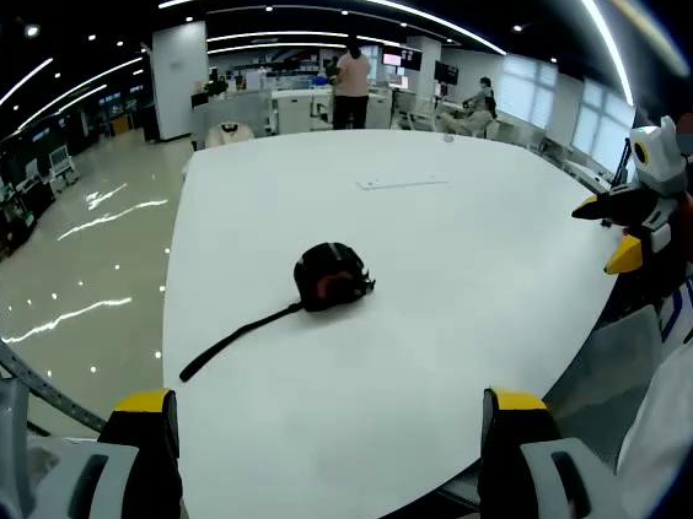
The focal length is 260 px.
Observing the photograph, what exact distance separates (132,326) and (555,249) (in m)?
1.96

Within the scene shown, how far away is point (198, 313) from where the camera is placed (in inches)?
12.49

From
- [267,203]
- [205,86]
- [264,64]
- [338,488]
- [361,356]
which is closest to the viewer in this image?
[338,488]

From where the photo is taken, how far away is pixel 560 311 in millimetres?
362

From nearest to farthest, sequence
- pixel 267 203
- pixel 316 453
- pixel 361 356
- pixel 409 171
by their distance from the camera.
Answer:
1. pixel 316 453
2. pixel 361 356
3. pixel 267 203
4. pixel 409 171

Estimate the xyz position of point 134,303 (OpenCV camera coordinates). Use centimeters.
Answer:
(-135.2, 27.3, 124.3)

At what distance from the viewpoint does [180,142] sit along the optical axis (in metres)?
3.70

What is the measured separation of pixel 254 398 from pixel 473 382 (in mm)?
261

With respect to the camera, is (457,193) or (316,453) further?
(457,193)

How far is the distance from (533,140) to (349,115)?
4.23 m

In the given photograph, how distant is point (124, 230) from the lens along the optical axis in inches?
70.09

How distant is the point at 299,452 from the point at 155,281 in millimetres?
1716

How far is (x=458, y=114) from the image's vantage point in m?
3.45

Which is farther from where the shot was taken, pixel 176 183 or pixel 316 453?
pixel 176 183

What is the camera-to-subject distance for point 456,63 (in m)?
4.73

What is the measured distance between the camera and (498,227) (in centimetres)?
55.1

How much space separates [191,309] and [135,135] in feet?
22.05

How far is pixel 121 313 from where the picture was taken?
46.09 inches

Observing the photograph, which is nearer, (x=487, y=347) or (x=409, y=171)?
(x=487, y=347)

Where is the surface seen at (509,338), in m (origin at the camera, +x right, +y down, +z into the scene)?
(0.243, 0.115, 0.320)

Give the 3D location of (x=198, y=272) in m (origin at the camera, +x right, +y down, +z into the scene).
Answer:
(-0.240, 0.021, 0.374)

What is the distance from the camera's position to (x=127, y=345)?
1030mm

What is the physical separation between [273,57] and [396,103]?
3297 mm
